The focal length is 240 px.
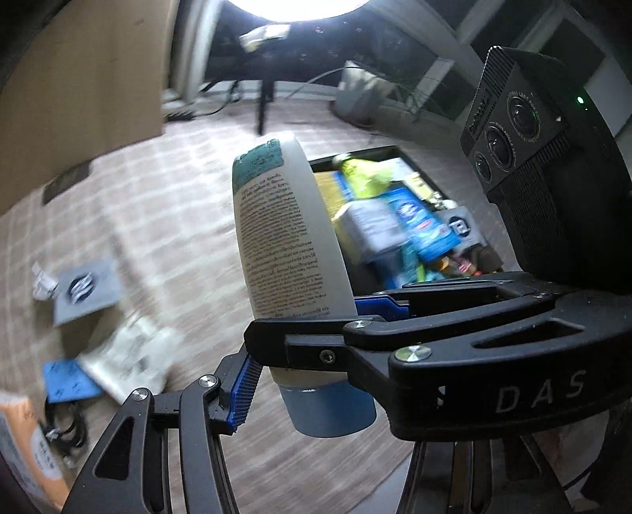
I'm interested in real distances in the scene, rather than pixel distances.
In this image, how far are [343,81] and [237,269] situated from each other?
52.9 centimetres

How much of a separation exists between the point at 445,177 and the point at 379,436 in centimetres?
68.2

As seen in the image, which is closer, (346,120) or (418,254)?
(418,254)

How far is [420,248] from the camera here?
0.931 feet

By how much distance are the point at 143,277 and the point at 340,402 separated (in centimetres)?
23.2

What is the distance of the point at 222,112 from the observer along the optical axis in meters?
0.394

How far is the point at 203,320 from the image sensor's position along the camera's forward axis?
220 mm

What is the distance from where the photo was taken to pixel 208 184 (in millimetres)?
298

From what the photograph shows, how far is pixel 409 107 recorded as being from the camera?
85.9 centimetres

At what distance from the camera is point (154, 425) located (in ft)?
0.196

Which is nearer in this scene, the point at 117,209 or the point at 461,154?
the point at 117,209

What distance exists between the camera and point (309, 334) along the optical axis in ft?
0.286

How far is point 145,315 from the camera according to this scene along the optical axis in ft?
0.649

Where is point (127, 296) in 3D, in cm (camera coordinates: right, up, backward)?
(-19.3, -3.0, -19.7)

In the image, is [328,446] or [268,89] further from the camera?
[268,89]

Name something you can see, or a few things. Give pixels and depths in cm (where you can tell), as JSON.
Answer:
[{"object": "crumpled paper wrapper", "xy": [126, 356], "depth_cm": 17.1}, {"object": "blue cap", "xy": [331, 411], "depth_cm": 9.3}, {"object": "coiled black cable", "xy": [65, 429]}, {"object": "blue plastic plate", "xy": [69, 381]}, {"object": "smooth white plastic bottle", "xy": [284, 237]}, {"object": "grey flat pouch", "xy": [85, 288]}]

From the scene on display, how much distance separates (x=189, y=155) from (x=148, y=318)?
254 mm

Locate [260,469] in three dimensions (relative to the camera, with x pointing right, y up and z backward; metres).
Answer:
(-0.050, -0.190, -0.168)
